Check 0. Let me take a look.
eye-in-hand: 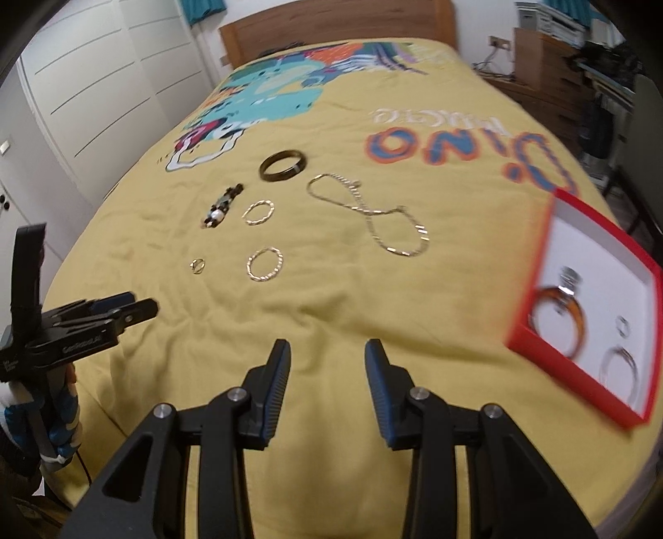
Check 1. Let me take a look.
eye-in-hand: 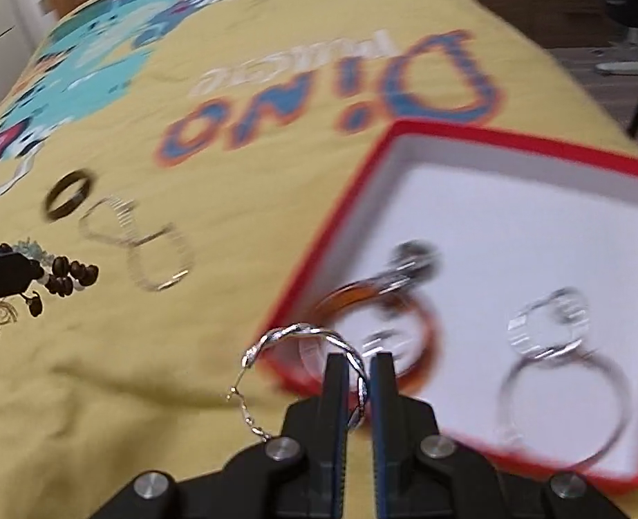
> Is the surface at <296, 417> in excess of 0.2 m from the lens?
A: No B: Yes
A: No
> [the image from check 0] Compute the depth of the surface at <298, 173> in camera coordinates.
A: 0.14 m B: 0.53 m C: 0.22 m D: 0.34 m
D: 0.34 m
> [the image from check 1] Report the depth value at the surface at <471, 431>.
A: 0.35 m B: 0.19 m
B: 0.19 m
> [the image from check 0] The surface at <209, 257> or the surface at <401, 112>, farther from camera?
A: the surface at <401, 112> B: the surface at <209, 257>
A: the surface at <401, 112>
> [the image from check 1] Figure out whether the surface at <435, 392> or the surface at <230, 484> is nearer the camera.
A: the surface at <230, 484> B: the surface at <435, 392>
A: the surface at <230, 484>
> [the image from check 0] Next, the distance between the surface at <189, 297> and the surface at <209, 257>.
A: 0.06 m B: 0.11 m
A: 0.06 m
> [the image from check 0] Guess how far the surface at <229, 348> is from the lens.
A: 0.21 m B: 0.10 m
A: 0.21 m
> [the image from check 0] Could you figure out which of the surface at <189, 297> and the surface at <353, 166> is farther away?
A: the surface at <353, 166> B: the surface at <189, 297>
A: the surface at <353, 166>
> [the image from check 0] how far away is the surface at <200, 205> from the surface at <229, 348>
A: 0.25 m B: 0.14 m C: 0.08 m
A: 0.25 m
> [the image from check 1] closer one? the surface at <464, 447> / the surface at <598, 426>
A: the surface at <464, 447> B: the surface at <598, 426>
A: the surface at <464, 447>
